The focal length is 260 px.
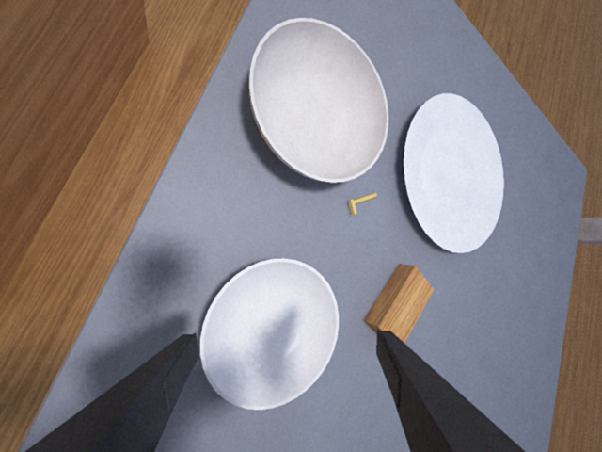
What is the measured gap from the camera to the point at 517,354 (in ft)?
1.665

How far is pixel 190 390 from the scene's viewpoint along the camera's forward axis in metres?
0.244

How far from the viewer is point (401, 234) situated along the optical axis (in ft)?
1.227

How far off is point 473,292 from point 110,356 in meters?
0.519

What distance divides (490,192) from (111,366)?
58.2 cm

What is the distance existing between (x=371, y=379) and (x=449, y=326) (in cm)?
17.1

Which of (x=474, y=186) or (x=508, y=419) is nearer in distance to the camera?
(x=474, y=186)

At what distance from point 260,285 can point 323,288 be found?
68mm

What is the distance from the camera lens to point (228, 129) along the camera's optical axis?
267 mm

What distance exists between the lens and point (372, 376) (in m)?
0.343

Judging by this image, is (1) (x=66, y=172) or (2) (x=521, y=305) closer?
(2) (x=521, y=305)

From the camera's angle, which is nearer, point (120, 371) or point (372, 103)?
point (120, 371)

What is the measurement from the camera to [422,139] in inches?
15.28

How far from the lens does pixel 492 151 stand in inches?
17.94

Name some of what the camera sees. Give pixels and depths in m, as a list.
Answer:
- bowl [269, 333]: 0.277 m
- hex key [359, 201]: 0.332 m
- plate [453, 173]: 0.426 m
- block [400, 301]: 0.327 m

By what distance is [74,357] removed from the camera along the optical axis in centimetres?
20.7

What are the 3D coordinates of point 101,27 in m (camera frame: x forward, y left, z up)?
(0.574, 0.449, 0.445)

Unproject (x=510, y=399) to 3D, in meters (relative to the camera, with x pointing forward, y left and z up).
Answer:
(0.491, -0.402, -0.333)
